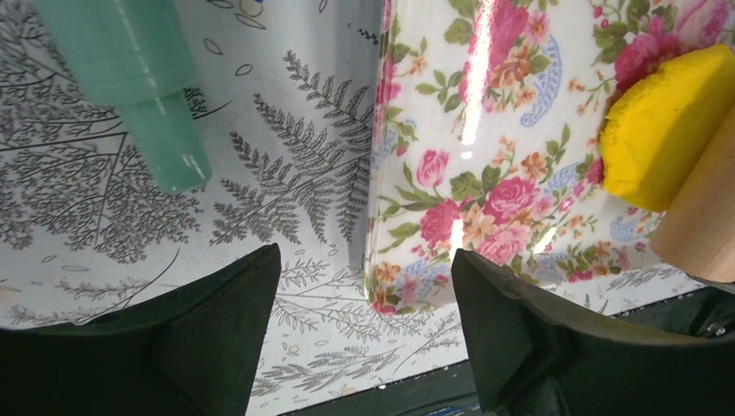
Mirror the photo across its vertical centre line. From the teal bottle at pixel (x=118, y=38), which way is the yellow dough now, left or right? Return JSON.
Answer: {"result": "left"}
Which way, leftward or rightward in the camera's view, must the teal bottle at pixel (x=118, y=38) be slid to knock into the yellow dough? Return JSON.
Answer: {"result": "rightward"}
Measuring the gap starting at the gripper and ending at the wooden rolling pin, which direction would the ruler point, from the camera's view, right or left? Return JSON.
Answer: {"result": "right"}
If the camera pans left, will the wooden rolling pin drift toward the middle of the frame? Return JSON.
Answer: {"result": "no"}
